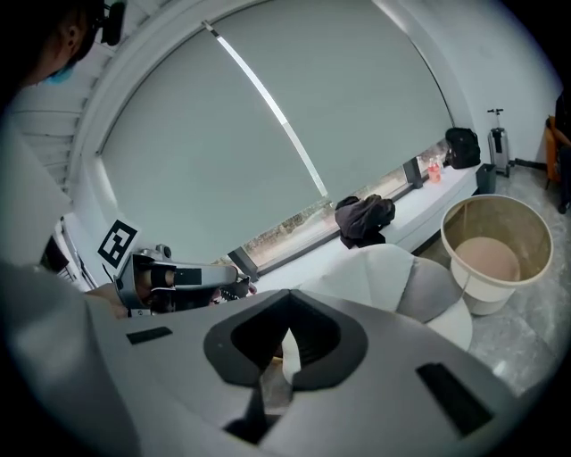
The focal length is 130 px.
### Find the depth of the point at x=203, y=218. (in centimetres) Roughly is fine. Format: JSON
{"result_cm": 88}

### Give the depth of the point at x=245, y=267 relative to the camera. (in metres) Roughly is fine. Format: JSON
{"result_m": 1.09}

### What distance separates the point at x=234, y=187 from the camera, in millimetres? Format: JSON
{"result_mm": 819}

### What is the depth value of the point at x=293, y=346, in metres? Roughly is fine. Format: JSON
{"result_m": 0.54}

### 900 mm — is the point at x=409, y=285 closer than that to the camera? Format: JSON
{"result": true}

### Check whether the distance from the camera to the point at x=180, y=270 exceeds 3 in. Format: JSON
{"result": true}

